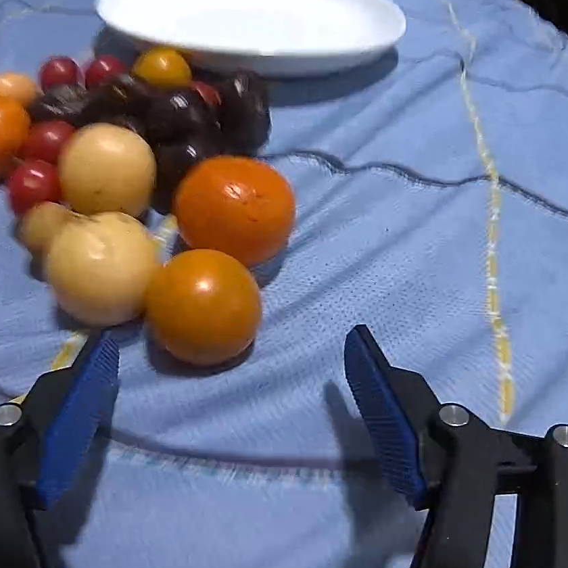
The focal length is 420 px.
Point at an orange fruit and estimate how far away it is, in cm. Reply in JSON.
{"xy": [203, 306], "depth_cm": 12.3}
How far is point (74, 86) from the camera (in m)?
0.236
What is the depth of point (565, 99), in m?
0.280
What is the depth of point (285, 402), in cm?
12.7
